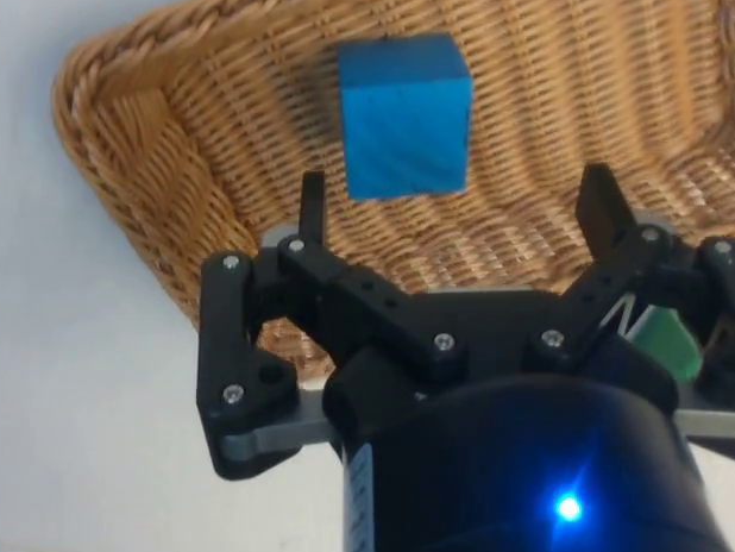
Query: 8 inches — is the cube seen at x=406, y=117 closer than that to the camera? Answer yes or no.
Result: No.
Query: i need the depth for the point at x=566, y=459
Result: 4.2 inches.
Query: what depth is the point at x=146, y=378 at
Result: 17.8 inches.
Query: Is it the point at x=396, y=57 or the point at x=378, y=267 that's farther from the camera?
Result: The point at x=378, y=267.
Query: Looking at this photo, what's the depth of the point at x=117, y=539?
Result: 22.0 inches.
Query: For the log: distance between the cube seen at x=406, y=117 and the point at x=396, y=57?
Result: 1.3 inches.
